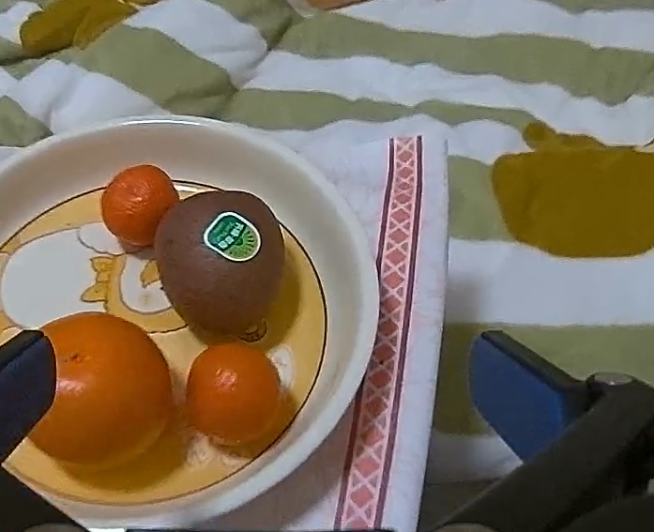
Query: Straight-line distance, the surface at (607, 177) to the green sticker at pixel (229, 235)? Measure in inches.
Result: 12.5 inches.
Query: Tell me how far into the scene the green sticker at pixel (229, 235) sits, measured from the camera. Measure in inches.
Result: 10.6 inches.
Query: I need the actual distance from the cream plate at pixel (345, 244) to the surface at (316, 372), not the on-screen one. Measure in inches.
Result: 2.1 inches.
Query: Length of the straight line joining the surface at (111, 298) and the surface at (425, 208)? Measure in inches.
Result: 6.0 inches.
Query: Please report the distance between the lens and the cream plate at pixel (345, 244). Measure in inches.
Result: 11.3 inches.
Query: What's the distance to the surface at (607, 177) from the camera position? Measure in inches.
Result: 18.6 inches.
